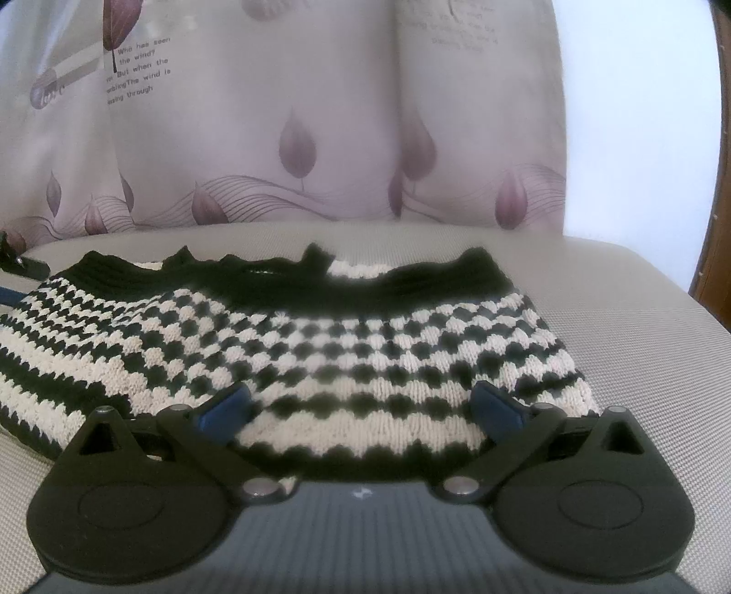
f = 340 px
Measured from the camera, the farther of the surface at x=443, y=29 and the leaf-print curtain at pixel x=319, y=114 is the leaf-print curtain at pixel x=319, y=114.
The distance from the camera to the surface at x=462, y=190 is 40.6 centimetres.
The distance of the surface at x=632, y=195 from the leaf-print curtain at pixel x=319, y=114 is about 48.0 centimetres.
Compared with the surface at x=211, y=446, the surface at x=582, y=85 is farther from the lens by 24.7 centimetres.
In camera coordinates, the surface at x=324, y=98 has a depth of 36.0 centimetres.
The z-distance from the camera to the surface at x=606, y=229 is 43.5 centimetres.
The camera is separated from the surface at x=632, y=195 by 39.4 centimetres.
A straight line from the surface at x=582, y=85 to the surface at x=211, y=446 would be 52.6 centimetres long.
